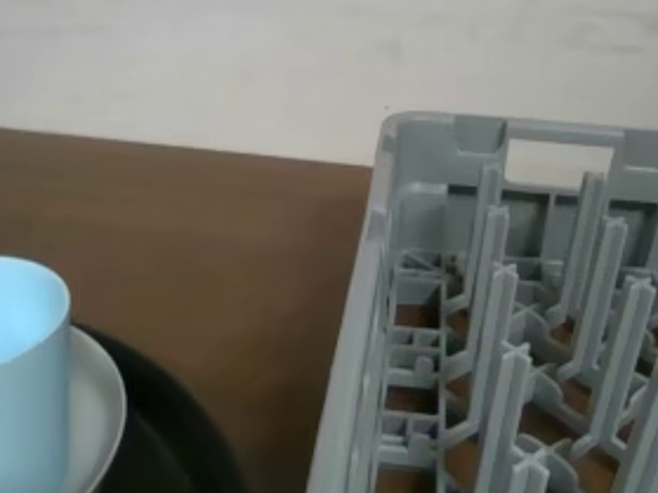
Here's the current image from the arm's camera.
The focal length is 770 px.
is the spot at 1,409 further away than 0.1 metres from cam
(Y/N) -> Y
